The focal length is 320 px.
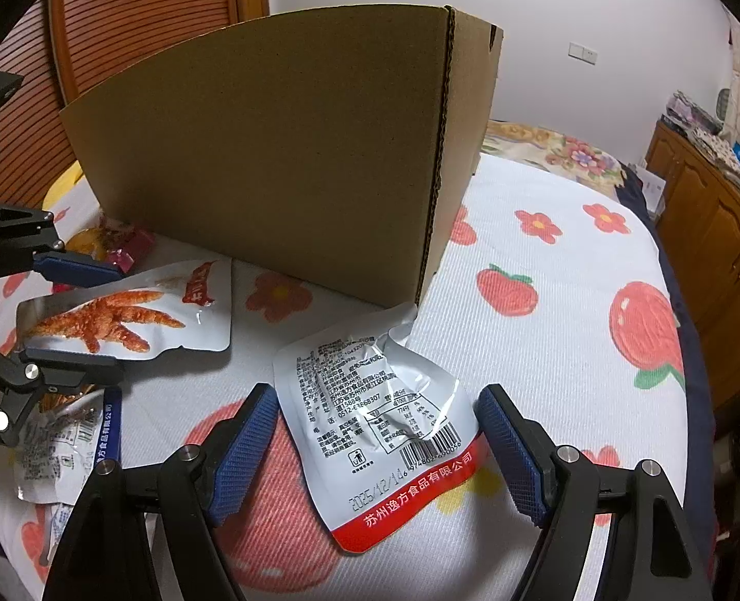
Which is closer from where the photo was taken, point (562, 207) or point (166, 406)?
point (166, 406)

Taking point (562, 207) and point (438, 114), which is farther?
point (562, 207)

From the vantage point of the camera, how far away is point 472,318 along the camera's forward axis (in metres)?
0.14

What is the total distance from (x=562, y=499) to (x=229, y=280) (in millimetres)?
167

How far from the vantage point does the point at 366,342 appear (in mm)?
119

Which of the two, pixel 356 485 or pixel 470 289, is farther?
pixel 470 289

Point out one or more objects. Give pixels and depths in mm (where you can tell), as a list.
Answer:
- white cover [541, 326]: 139 mm
- wooden cabinet [721, 234]

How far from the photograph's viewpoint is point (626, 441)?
0.10 m

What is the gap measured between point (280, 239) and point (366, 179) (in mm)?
59

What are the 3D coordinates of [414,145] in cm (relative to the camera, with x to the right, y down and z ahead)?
(1.2, -4.4, 8.1)

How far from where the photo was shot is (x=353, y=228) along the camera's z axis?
0.12 m

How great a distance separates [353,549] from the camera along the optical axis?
0.08m

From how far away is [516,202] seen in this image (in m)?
0.21

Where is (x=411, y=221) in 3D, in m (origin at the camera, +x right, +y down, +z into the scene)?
(0.014, -0.026, 0.103)

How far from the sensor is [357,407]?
0.10 m

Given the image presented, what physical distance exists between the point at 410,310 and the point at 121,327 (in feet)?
0.45

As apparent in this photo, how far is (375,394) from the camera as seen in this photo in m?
0.10

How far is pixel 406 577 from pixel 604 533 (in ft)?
0.27
